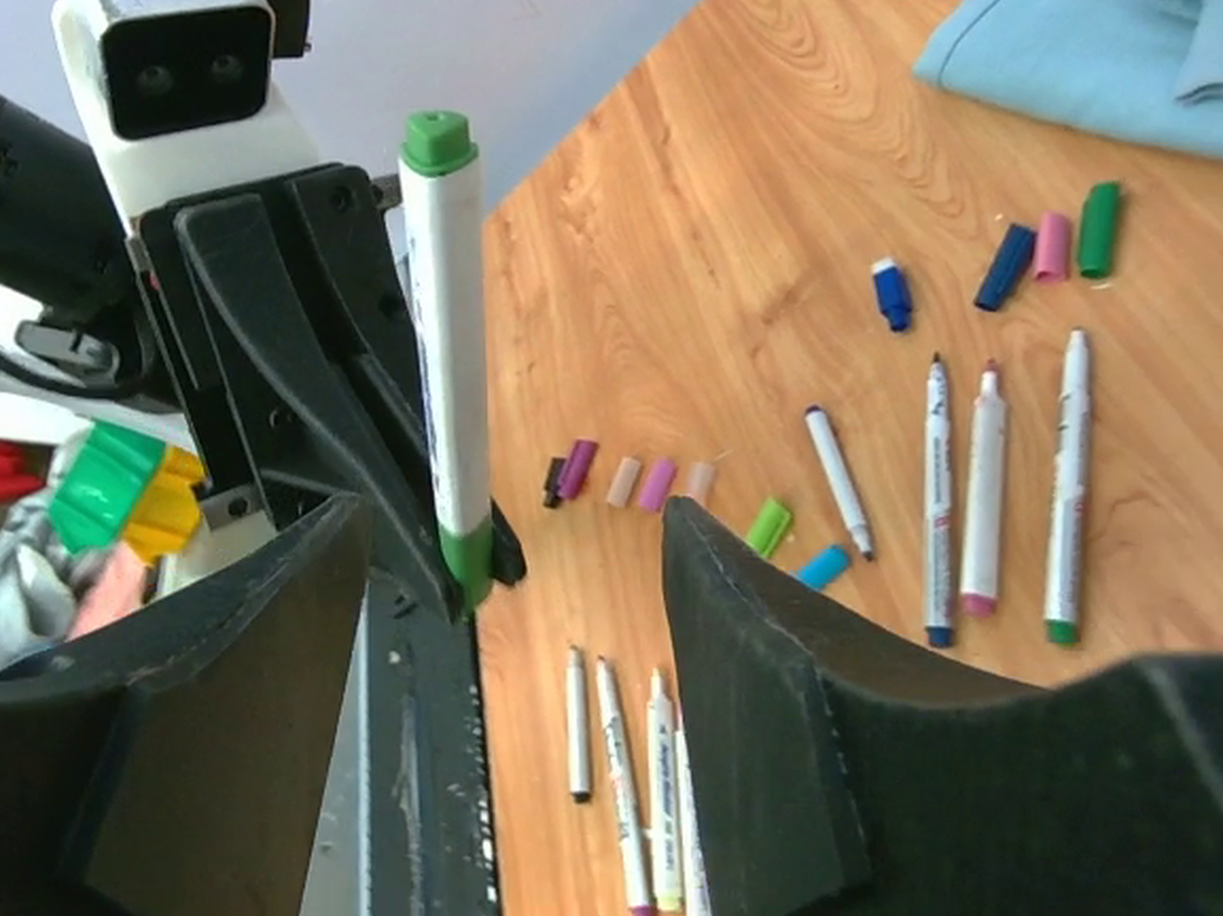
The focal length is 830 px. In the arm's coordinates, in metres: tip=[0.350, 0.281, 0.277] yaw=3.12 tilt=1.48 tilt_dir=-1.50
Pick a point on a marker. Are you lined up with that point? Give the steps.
Marker: pixel (441, 350)
Spot straight below the gripper: (998, 738)
Offset right in the image ≈ -0.001 m
Offset up in the image ≈ 0.027 m
Image right, in the arm's axes = (cos(yaw), sin(yaw)) = (cos(3.12), sin(3.12)) = (-1.000, 0.022)
Image up, in the arm's axes = (-sin(yaw), cos(yaw)) = (-0.022, -1.000)
Move = offset right * image right + offset up * image up = -0.001 * (-1.000, 0.022) + 0.027 * (-0.022, -1.000) = (0.000, -0.027) m
Goal = tip + move = (0.350, 0.281) + (0.000, -0.027) = (0.350, 0.254) m
Length of the move = sqrt(0.000^2 + (-0.027)^2) = 0.027 m
Lined up (within 0.02 m)? 0.027 >= 0.02, so no
